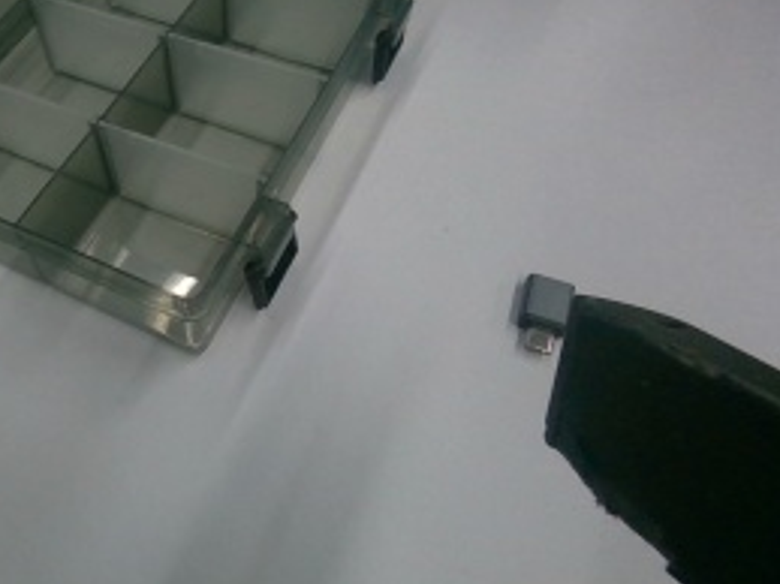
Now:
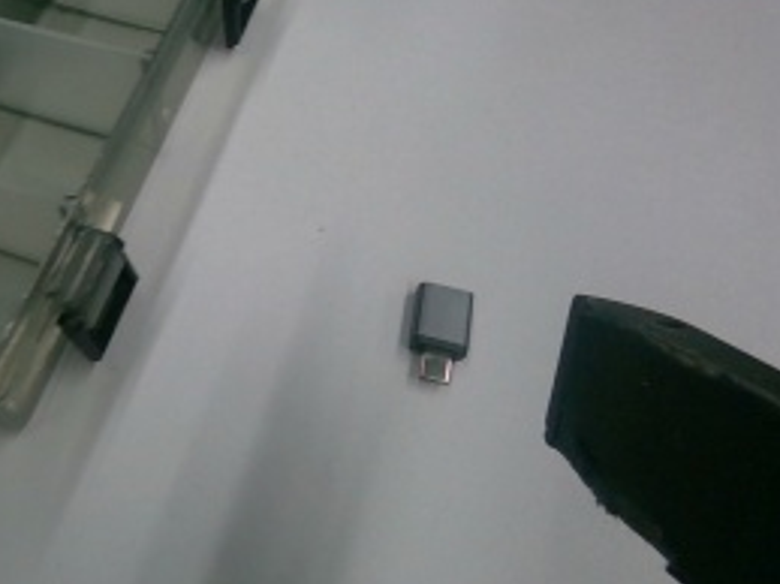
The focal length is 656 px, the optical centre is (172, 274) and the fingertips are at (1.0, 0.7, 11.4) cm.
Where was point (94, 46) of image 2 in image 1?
[283, 69]
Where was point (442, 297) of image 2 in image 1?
[548, 286]
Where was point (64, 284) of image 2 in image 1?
[255, 238]
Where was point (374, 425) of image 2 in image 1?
[486, 381]
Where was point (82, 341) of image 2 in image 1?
[258, 288]
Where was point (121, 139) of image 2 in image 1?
[300, 141]
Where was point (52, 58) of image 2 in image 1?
[244, 78]
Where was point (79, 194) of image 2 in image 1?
[272, 172]
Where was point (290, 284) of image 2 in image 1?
[419, 268]
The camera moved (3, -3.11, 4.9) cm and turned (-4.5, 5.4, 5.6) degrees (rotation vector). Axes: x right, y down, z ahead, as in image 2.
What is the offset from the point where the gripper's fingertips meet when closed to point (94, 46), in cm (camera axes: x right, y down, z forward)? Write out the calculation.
In image 1: (283, 69)
Lens distortion: small
Corrected for the turn = (283, 69) rotated by (4.5, -5.4, -5.6) degrees = (199, 6)
Shift in x = 199 − 94 = 105 px
Pixels from centre = 199 − 172 = 27 px
Depth = (focal length × move right − pixels from centre × move ahead) ÷ shift = (656 × 3 − 27 × 4.9) ÷ 105 = (1968 − 132.3) ÷ 105 = 1835.7 ÷ 105 = 17.5 cm
Right of the camera = (x − centre x) × depth ÷ focal length = (94 − 172) × 17.5 ÷ 656 = -2.1 cm
Down from the camera = (y − centre y) × depth ÷ focal length = (46 − 274) × 17.5 ÷ 656 = -6.1 cm
From the fingertips = (right, down, depth) − fingertips = (-2.1, -6.1, 17.5) − (1.0, 0.7, 11.4) = (-3.1, -6.8, 6.1) cm
If I closed now, would that point be between the fingertips? no
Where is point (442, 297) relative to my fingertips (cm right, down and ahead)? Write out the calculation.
In image 1: (548, 286)
Lens distortion: small
Corrected for the turn = (548, 286) rotated by (4.5, -5.4, -5.6) degrees = (468, 203)
Shift in y = 203 − 297 = -94 px
Pixels from centre = 203 − 274 = -71 px
Depth = (focal length × move down − pixels from centre × move ahead) ÷ shift = (656 × (-3.11) − (-71) × 4.9) ÷ (-94) = (-2040.16 − (-347.9)) ÷ (-94) = -1692.26 ÷ (-94) = 18.0 cm
Right of the camera = (x − centre x) × depth ÷ focal length = (442 − 172) × 18.0 ÷ 656 = 7.4 cm
Down from the camera = (y − centre y) × depth ÷ focal length = (297 − 274) × 18.0 ÷ 656 = 0.6 cm
From the fingertips = (right, down, depth) − fingertips = (7.4, 0.6, 18.0) − (1.0, 0.7, 11.4) = (6.4, -0.1, 6.6) cm
If I closed now, would that point be between the fingertips? no
